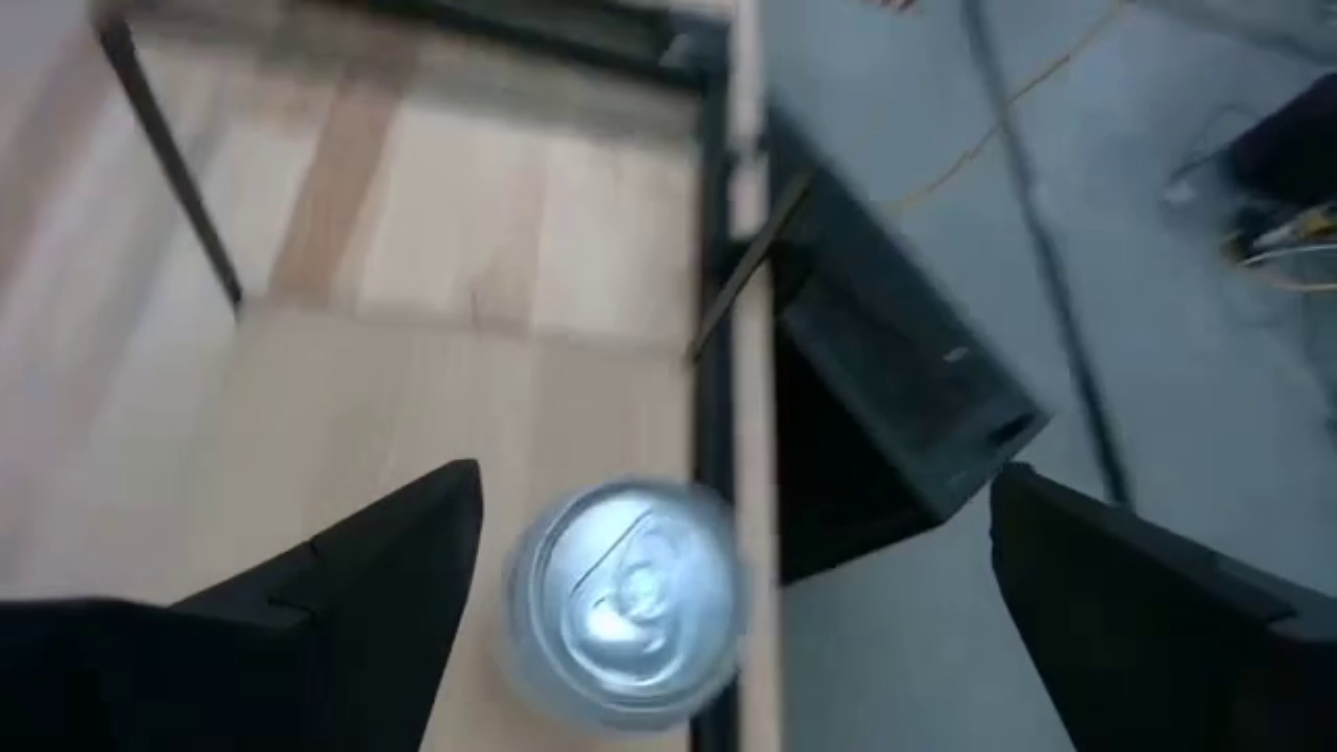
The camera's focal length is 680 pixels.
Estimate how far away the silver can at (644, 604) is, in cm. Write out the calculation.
Physical size ~ 5.7 cm
Endpoints: (508, 604), (744, 604)
Apparent size = 744 - 508 = 236 px
Distance = focal length * physical size / apparent size = 680 * 5.7 / 236 = 16.4 cm
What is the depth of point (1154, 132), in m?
2.345
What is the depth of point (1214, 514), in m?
1.628
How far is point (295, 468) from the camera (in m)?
0.263
